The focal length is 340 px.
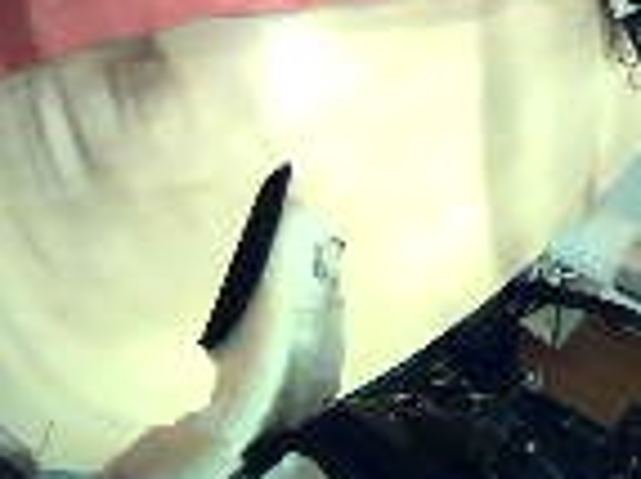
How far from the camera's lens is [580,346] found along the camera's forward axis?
4.424 feet

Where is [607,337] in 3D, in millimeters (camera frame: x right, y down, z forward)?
(1172, 593, 1266)

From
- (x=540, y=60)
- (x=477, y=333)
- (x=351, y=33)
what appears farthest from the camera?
(x=477, y=333)

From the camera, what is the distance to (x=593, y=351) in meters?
1.298

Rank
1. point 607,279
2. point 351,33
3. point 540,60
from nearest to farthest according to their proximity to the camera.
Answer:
point 351,33 → point 540,60 → point 607,279

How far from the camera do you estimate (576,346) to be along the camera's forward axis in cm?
136.5

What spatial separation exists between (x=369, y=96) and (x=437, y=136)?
60 millimetres

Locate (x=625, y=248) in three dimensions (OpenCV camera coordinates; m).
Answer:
(0.358, 0.053, 0.332)

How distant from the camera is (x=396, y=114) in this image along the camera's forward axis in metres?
0.183

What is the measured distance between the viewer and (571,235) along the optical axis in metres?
0.393

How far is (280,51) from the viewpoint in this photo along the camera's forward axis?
0.465 ft

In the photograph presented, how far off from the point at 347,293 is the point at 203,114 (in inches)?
5.92

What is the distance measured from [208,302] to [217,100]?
0.115 metres

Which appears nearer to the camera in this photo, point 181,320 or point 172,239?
point 172,239

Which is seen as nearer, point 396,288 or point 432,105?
point 432,105

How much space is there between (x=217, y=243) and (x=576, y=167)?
35.9 cm

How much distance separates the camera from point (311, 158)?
18.0 cm

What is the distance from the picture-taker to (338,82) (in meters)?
0.160

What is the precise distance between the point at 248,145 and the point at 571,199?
1.202ft

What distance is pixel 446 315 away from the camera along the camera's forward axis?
1.064 ft

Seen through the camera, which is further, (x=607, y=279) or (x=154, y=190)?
(x=607, y=279)

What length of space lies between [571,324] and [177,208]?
1588 mm

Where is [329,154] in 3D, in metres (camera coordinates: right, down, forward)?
(0.004, -0.044, 0.182)
